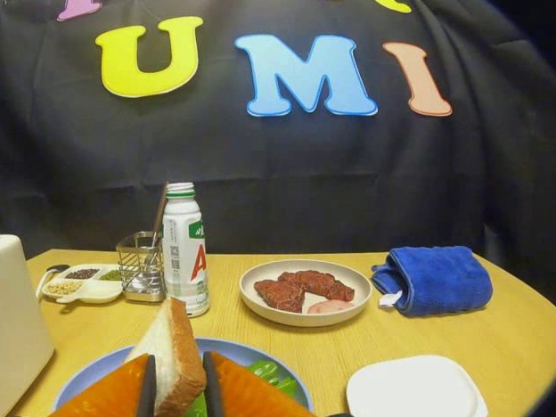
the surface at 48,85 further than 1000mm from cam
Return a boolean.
False

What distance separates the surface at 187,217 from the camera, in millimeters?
Approximately 344mm

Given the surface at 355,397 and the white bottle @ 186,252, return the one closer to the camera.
The surface at 355,397

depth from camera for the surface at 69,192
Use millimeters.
Approximately 603mm

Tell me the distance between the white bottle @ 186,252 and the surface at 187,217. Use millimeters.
Approximately 52mm

